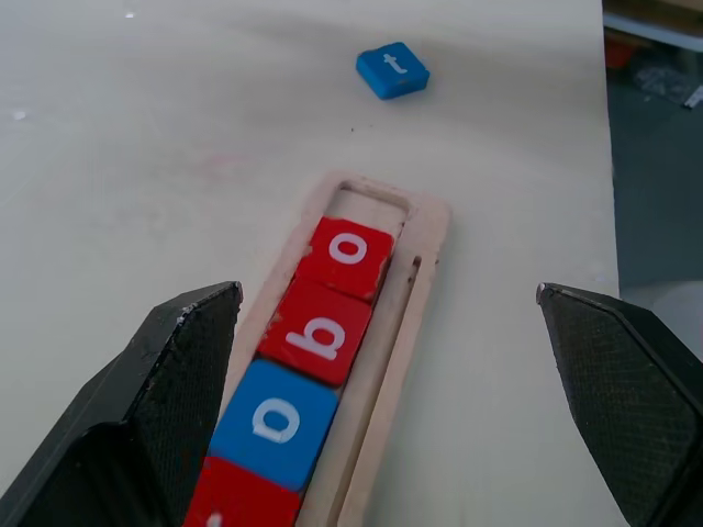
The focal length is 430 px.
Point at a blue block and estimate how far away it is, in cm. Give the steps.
Location: (271, 428)
Edges: (253, 472), (298, 375)
Apparent size = sqrt((298 - 253)**2 + (472 - 375)**2) = 107 px
Physical size ~ 3.1 cm
Distance from the camera = focal length * physical size / apparent size = 430 * 3.1 / 107 = 12.5 cm
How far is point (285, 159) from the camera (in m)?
0.201
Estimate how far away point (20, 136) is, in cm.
18.7
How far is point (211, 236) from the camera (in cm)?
17.6
